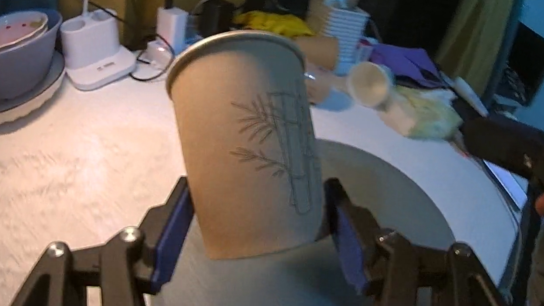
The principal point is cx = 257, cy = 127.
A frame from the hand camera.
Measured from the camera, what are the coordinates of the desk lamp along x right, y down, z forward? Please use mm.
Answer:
(-229, -89, 323)
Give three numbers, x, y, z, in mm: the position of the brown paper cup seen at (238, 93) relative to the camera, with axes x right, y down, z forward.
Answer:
(-7, -8, 96)
